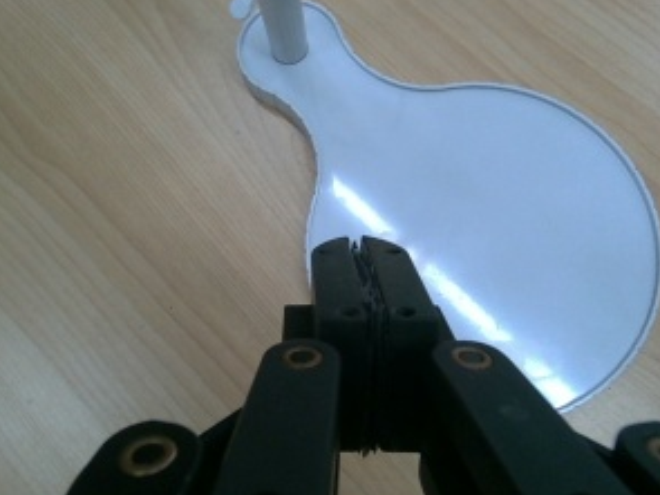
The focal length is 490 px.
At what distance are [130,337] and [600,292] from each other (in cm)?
23.5

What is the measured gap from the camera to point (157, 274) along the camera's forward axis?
0.844ft

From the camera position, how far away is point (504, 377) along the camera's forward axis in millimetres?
68

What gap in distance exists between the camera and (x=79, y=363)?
0.826 feet

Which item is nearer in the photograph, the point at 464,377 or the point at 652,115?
the point at 464,377

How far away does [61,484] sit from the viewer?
242 mm

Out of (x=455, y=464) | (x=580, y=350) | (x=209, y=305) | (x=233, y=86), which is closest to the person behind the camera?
(x=455, y=464)

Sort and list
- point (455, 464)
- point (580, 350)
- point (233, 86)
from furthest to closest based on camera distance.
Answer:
point (233, 86) > point (580, 350) > point (455, 464)

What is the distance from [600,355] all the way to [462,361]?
19.1cm

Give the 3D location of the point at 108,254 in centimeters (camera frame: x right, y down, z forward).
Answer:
(-12.1, 0.4, 26.1)

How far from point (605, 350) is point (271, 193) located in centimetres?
18.0

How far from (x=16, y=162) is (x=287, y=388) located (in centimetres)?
28.1

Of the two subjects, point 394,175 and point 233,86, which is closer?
point 394,175

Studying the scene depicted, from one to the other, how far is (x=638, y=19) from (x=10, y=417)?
39.8 cm

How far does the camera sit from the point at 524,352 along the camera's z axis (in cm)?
22.9

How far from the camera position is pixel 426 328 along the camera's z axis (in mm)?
82

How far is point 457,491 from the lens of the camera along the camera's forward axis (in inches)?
2.56

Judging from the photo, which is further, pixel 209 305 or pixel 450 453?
pixel 209 305

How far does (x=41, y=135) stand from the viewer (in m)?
0.28

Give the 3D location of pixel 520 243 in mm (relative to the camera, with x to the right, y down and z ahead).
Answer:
(92, -2, 239)

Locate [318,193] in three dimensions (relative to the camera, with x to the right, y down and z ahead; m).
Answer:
(-0.006, -0.027, 0.246)

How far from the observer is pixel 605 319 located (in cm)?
23.1

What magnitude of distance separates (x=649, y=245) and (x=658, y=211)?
26 millimetres
